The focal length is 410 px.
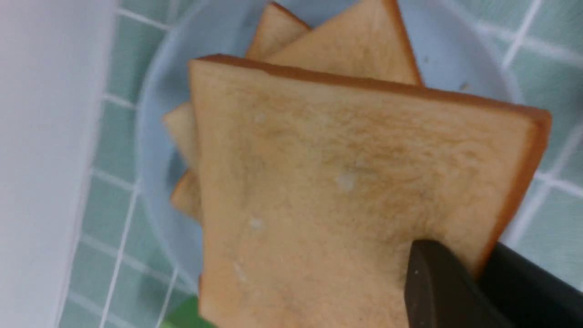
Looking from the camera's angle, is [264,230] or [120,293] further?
[120,293]

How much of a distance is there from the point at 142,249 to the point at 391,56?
0.200 m

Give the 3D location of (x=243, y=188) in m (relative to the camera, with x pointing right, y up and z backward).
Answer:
(-0.016, -0.006, -0.132)

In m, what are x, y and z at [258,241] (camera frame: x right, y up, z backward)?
(-0.012, -0.024, -0.135)

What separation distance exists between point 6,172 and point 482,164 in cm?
22.3

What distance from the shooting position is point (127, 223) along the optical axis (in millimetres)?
270

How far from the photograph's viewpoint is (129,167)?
26.0cm

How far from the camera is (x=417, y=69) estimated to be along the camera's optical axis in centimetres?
16.2

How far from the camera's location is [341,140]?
4.45 inches

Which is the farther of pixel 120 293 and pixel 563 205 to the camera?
pixel 120 293

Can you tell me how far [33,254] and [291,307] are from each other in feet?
0.655

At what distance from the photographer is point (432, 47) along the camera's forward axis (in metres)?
0.183

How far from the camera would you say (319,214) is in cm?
12.2

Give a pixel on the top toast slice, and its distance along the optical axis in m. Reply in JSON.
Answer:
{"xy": [341, 181], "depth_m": 0.116}

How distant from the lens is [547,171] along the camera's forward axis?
0.625 ft

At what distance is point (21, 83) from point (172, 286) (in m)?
0.148

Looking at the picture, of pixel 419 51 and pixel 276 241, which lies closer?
pixel 276 241

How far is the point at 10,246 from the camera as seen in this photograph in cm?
23.4
